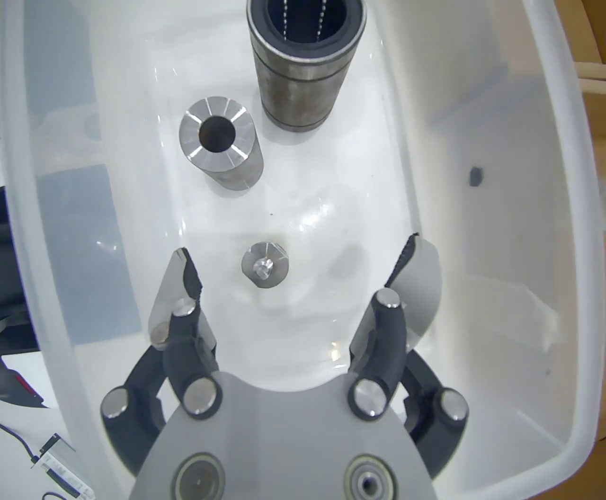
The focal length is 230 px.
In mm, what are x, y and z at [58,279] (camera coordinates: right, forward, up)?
(-177, 165, -27)

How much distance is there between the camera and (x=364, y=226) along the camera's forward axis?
0.537 ft

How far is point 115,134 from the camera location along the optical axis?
15.7 cm

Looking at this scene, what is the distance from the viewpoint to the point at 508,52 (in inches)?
3.04

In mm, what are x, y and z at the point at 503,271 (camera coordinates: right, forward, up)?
(104, 104, -14)

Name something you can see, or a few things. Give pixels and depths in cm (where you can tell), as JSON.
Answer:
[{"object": "bearing", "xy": [306, 66], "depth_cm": 9.1}, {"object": "small stud", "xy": [264, 271]}, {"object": "bin", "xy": [559, 141]}]

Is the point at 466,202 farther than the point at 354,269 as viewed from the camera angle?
No

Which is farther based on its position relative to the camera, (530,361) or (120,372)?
(120,372)

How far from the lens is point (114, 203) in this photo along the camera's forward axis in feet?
0.526

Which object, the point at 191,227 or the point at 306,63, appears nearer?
the point at 306,63

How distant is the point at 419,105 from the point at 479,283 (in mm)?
116

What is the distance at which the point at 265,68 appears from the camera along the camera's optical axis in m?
0.102

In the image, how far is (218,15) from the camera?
5.92 inches

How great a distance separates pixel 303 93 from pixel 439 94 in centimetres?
7.9

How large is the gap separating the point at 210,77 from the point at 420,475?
21.9 cm

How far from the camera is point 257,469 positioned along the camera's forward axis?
0.046 m

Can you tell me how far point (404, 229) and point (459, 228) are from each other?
1.56 inches

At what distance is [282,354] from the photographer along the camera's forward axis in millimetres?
170
